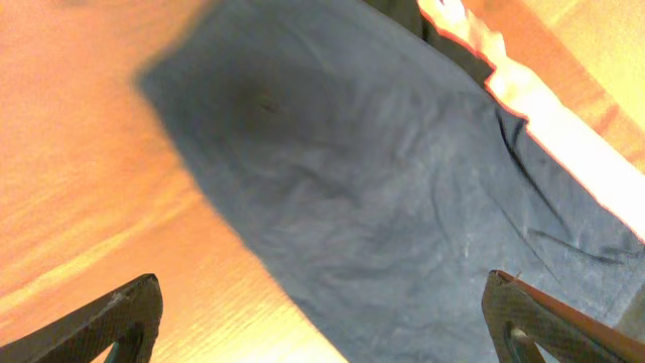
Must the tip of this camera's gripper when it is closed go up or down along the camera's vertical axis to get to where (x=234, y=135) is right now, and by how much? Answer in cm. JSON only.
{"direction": "up", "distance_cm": 8.0}

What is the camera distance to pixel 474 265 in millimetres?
312

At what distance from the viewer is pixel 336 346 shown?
293 mm

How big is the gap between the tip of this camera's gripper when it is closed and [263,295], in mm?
223

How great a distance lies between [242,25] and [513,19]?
0.332 meters

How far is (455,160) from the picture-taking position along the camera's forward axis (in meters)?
0.331

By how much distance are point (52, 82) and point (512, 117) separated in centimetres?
47.4

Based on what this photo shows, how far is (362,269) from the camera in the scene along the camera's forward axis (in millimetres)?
308

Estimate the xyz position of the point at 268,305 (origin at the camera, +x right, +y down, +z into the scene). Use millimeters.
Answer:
(-47, 114, 298)

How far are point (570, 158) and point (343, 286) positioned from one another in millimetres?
287

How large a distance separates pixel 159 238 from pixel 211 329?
95 millimetres

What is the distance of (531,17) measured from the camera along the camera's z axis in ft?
1.339

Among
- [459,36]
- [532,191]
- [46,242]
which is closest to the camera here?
[46,242]

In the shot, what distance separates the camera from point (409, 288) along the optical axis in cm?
30.7

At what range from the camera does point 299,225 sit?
0.312m

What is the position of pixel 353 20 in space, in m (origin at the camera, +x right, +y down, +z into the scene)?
(0.037, -0.175, 0.358)

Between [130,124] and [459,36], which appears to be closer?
[130,124]

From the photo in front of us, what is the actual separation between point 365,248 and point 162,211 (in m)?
0.198

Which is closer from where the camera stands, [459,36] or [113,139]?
[113,139]

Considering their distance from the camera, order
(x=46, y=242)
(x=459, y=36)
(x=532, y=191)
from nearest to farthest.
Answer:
(x=46, y=242)
(x=532, y=191)
(x=459, y=36)

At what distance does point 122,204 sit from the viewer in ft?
1.012

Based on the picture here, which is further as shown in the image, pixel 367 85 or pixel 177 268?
pixel 367 85

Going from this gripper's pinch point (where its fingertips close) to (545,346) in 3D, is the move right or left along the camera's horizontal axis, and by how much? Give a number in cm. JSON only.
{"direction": "right", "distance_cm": 4.8}

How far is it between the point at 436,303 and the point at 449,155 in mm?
144

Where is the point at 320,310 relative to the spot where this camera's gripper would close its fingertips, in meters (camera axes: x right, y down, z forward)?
(0.002, 0.084, 0.203)

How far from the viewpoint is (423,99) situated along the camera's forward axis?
1.123ft

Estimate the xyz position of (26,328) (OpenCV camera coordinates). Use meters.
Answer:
(-0.247, 0.125, 0.274)
